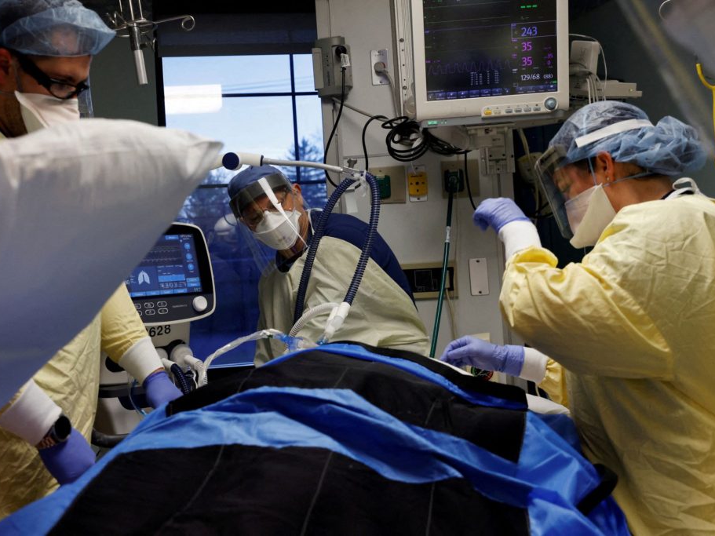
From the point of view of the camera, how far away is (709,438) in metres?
1.23

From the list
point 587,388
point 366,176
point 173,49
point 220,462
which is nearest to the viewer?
point 220,462

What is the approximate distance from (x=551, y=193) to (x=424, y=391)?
2.37 ft

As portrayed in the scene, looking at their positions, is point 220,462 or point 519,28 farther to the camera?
point 519,28

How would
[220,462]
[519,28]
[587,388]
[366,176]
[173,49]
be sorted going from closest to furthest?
[220,462] < [587,388] < [366,176] < [519,28] < [173,49]

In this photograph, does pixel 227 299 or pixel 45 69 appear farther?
pixel 227 299

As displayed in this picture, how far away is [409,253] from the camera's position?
311 cm

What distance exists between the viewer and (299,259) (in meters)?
2.39

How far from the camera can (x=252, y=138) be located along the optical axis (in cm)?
412

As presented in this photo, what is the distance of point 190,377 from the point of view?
2017mm

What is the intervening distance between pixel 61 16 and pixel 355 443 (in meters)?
1.11

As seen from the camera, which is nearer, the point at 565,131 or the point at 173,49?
the point at 565,131

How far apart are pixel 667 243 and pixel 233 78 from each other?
335 centimetres

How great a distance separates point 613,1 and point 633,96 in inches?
32.5

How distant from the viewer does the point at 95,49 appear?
1.61 meters

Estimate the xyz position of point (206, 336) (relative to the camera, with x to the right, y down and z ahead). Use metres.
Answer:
(-0.88, 0.40, 4.20)

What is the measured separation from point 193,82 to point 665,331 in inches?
137

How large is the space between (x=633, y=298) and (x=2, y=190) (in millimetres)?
992

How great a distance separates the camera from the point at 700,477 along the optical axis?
1.23 m

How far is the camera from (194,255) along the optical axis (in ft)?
7.61

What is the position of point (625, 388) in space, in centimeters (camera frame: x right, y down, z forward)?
(50, 22, 132)

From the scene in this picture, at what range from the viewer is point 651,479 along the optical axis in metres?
1.28

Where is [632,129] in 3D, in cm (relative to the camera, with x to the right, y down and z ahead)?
(60, -30, 156)
